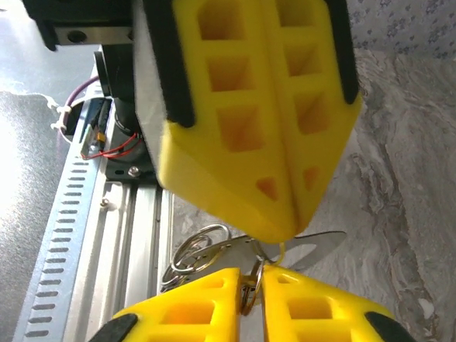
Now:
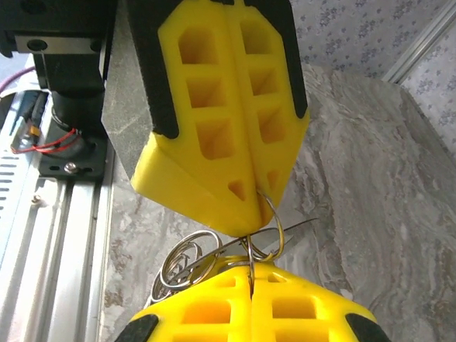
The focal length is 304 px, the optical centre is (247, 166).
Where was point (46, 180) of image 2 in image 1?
[113, 184]
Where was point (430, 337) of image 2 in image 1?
out of view
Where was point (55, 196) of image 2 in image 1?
[121, 200]
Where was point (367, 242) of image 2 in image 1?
[448, 245]
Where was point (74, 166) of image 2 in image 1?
[137, 169]
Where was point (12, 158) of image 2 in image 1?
[83, 164]
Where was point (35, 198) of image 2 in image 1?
[103, 201]
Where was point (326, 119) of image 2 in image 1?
[391, 108]
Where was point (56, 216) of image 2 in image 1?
[122, 219]
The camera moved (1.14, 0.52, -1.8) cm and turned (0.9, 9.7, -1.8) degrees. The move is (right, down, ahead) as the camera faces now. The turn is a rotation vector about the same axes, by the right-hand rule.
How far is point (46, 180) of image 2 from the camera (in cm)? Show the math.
Same point in image 1: (113, 184)
Lens distortion: small
Without the rotation = (113, 184) rotated by (-0.9, -9.7, 1.8) degrees = (45, 185)
Disparity in y = 185 − 180 = 5 px, too small to triangulate
Estimated depth ≈ 34.9 cm
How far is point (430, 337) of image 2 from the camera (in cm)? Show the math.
Same point in image 1: out of view, so can't triangulate
Estimated depth ≈ 39.9 cm
